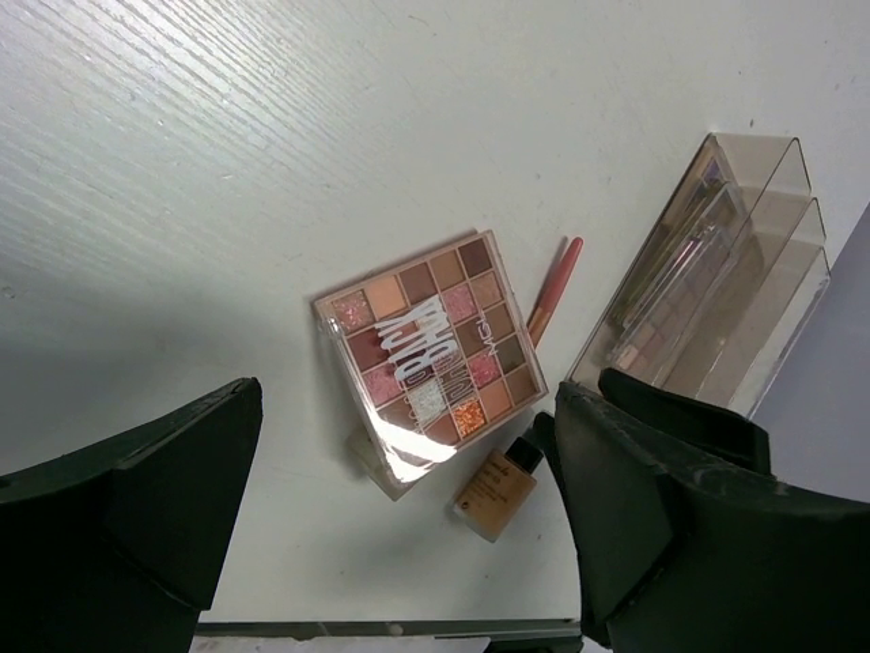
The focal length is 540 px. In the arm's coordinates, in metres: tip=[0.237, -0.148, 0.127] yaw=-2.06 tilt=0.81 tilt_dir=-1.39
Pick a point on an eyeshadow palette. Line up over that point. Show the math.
Eyeshadow palette: at (430, 336)
Where the gripper would land: (246, 286)
Error right in the picture ≈ 0.082 m
Error up in the picture ≈ -0.038 m
Picture right, in the arm's axes = (cos(yaw), sin(yaw)) = (cos(-2.06), sin(-2.06)) = (-0.470, -0.883)
Picture up, in the arm's axes = (-sin(yaw), cos(yaw)) = (0.883, -0.470)
Move = error right × picture right + error up × picture up = 0.082 × (-0.470, -0.883) + (-0.038) × (0.883, -0.470) = (-0.072, -0.055) m
Target = tip + move = (0.237, -0.148) + (-0.072, -0.055) = (0.165, -0.203) m
Distance to move = √((-0.072)² + (-0.055)²) = 0.091 m
Already lined up (within 0.02 m)? 0.091 ≥ 0.02, so no
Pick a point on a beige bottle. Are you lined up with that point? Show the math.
Beige bottle: at (496, 490)
Where the gripper would land: (246, 286)
Error right in the picture ≈ 0.138 m
Error up in the picture ≈ -0.168 m
Picture right, in the arm's axes = (cos(yaw), sin(yaw)) = (cos(-2.06), sin(-2.06)) = (-0.470, -0.883)
Picture up, in the arm's axes = (-sin(yaw), cos(yaw)) = (0.883, -0.470)
Move = error right × picture right + error up × picture up = 0.138 × (-0.470, -0.883) + (-0.168) × (0.883, -0.470) = (-0.213, -0.043) m
Target = tip + move = (0.237, -0.148) + (-0.213, -0.043) = (0.024, -0.191) m
Distance to move = √((-0.213)² + (-0.043)²) = 0.217 m
Lined up (within 0.02 m)? 0.217 ≥ 0.02, so no
